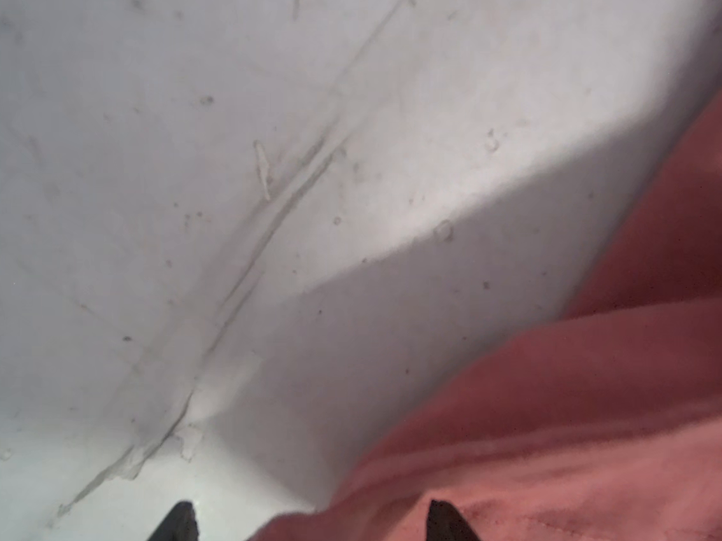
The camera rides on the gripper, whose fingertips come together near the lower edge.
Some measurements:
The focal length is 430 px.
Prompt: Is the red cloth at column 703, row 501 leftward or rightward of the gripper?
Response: right

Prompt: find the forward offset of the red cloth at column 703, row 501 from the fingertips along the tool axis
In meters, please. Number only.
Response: 0.019

